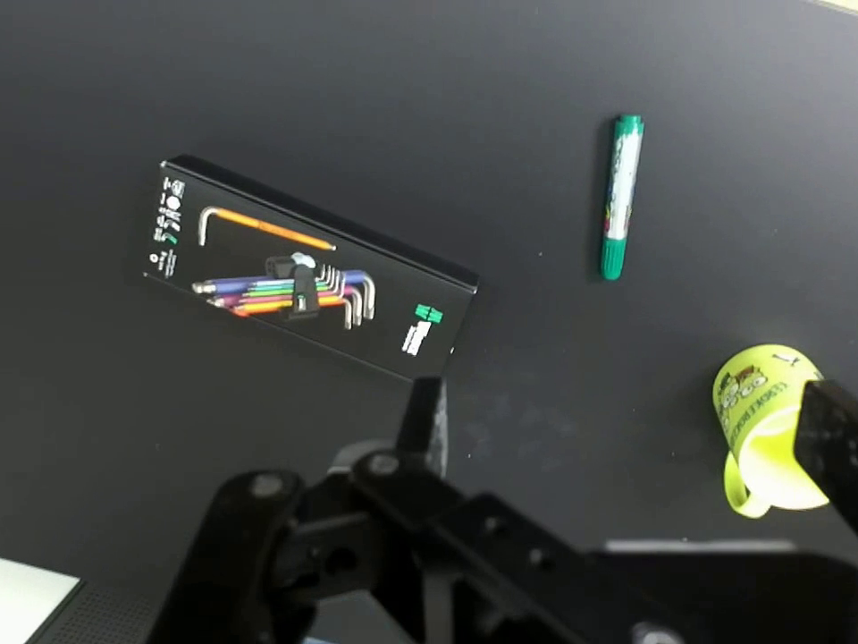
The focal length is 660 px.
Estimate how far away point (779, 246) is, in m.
0.491
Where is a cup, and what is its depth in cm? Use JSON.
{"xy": [748, 393], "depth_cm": 48.1}
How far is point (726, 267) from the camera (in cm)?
50.1
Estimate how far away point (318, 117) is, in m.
0.479
